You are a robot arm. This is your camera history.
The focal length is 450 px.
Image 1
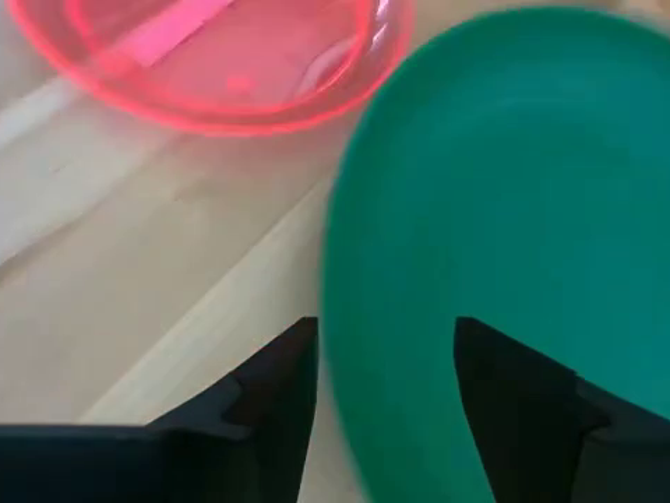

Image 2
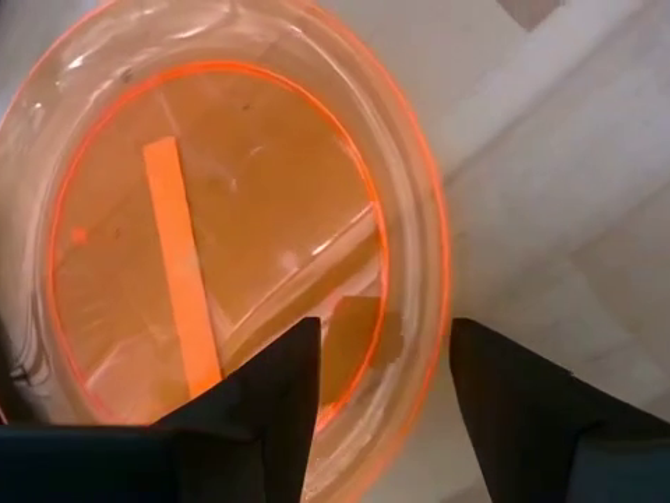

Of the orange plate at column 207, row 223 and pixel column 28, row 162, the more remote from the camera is pixel column 28, row 162.
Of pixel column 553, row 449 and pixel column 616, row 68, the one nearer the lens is pixel column 553, row 449.
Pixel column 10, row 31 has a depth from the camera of 7.1 inches.
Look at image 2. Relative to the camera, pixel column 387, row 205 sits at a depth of 4.8 inches.
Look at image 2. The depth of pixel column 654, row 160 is 3.9 inches.
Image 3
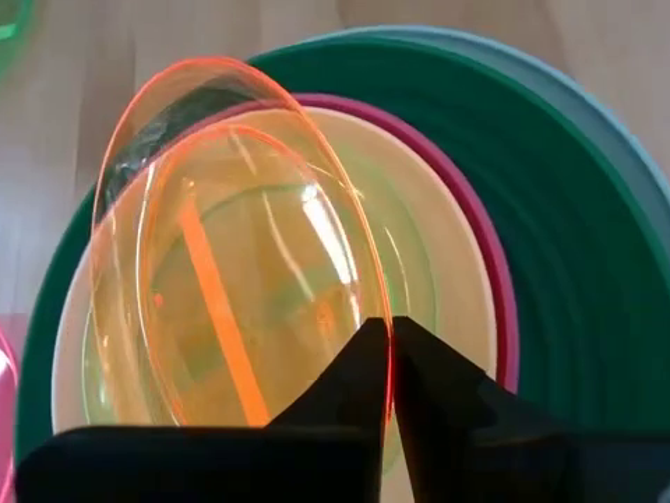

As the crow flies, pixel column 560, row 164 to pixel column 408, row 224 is 2.1 inches.
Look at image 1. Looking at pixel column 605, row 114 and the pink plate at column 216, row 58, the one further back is pixel column 605, row 114.
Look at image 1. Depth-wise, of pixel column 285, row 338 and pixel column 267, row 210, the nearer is pixel column 285, row 338.
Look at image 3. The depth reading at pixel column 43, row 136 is 12.5 inches.
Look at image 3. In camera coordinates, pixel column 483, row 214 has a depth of 5.7 inches.
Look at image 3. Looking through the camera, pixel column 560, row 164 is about 5.6 inches away.
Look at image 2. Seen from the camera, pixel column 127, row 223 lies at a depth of 6.2 inches.
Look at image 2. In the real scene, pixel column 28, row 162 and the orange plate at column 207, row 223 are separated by 3.5 inches, point to point.
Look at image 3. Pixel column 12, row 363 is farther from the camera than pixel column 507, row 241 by 4.8 inches.
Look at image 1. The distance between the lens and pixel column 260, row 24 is 7.5 inches.
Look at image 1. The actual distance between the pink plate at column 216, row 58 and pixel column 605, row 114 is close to 7.0 inches.
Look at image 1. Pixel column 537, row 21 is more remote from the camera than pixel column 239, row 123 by 1.3 inches.
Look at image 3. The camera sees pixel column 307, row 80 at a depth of 7.6 inches.
